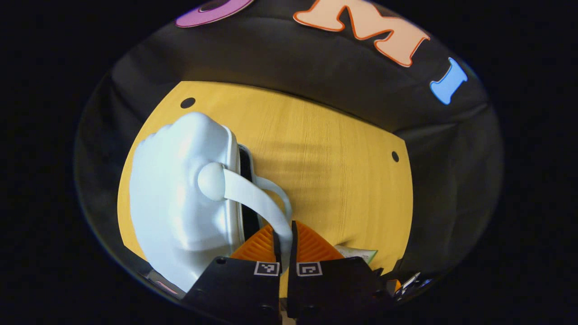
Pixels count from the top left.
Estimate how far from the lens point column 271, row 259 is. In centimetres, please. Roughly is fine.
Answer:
The camera is 8 cm from point column 271, row 259.
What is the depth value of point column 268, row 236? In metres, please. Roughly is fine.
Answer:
0.11 m, roughly.
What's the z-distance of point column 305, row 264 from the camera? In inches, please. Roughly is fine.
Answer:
3 in or so.
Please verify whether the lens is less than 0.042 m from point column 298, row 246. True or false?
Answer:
false
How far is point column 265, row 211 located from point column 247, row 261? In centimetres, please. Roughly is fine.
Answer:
5 cm or so.
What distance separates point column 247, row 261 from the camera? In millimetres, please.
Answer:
67 mm from the camera.
